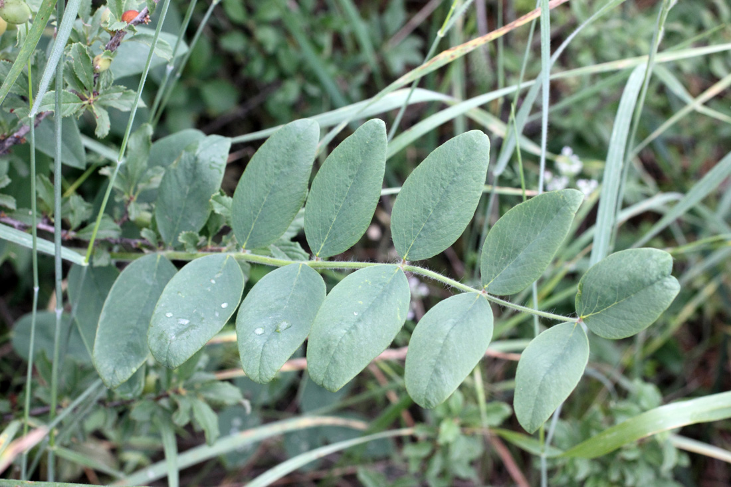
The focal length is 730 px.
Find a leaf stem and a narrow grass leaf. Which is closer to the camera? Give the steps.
Leaf stem: at (352, 266), depth: about 16.9 cm
Narrow grass leaf: at (615, 166), depth: about 23.0 cm
Comparison: 16.9 < 23.0
Closer: leaf stem
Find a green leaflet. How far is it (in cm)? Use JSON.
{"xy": [345, 191], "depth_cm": 17.1}
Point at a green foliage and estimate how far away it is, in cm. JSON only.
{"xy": [440, 197], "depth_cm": 16.6}
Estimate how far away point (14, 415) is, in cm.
23.0
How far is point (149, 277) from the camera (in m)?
0.185
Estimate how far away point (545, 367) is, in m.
0.162
